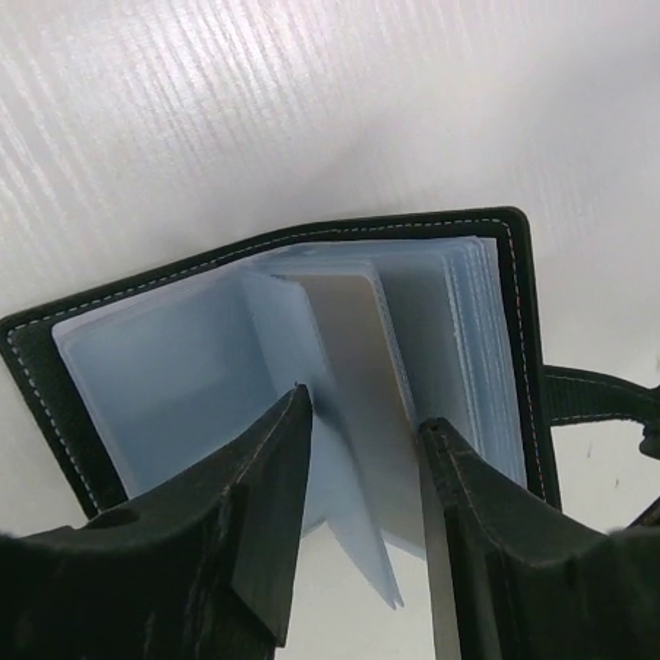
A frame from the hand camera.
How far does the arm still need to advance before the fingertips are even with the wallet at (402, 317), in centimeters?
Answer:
About 2.0 cm.
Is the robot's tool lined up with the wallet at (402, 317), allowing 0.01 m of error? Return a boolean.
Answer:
False
